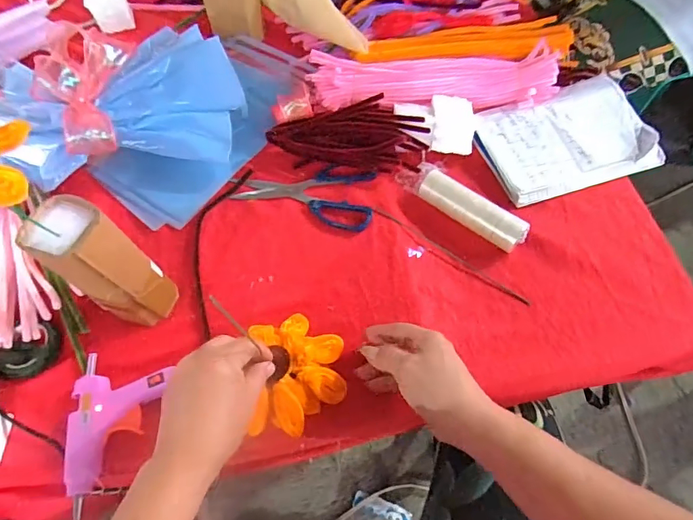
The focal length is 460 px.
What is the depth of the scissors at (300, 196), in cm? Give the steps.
Opposite edges: (230, 196), (373, 215)
Real size across the view ≈ 17.2 cm
Size in pixels = √((373 − 230)² + (215 − 196)²) = 144 px
Distance = focal length × real size / size in pixels = 460 × 17.2 / 144 = 54.9 cm
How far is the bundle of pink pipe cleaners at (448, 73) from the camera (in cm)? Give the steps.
Opposite edges: (306, 80), (557, 70)
Real size across the view ≈ 31.9 cm
Size in pixels = √((557 − 306)² + (80 − 70)²) = 251 px
Distance = focal length × real size / size in pixels = 460 × 31.9 / 251 = 58.5 cm
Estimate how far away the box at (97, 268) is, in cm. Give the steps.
Opposite edges: (38, 207), (168, 317)
Real size across the view ≈ 15.9 cm
Size in pixels = √((168 − 38)² + (317 − 207)²) = 170 px
Distance = focal length × real size / size in pixels = 460 × 15.9 / 170 = 43.0 cm
